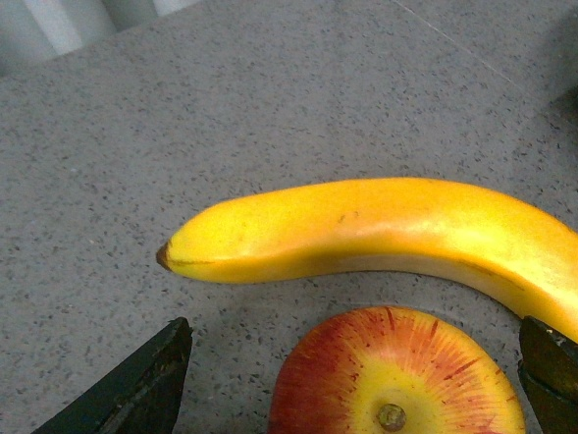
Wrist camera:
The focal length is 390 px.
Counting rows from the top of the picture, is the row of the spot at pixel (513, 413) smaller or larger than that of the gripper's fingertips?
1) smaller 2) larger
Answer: 2) larger
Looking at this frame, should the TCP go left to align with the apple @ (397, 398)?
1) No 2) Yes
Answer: 1) No
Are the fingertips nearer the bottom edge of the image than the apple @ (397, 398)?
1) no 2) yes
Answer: 1) no
